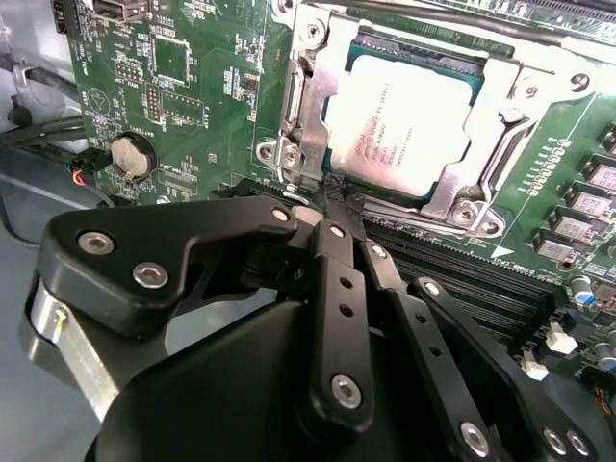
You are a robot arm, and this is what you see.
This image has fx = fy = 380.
estimated depth of the spot at pixel <467, 141>	13 centimetres.
measured depth of the spot at pixel <22, 270>	17 centimetres.
farther from camera (the spot at pixel <214, 236> vs the spot at pixel <239, 184>)	The spot at pixel <239, 184>.
the spot at pixel <255, 136> depth value	16 centimetres.
d(the spot at pixel <239, 184>, the spot at pixel <562, 350>)	15 centimetres.
real distance the spot at pixel <214, 236> to the spot at pixel <370, 145>	7 centimetres.
the spot at pixel <370, 145> depth (from camera)	14 centimetres.
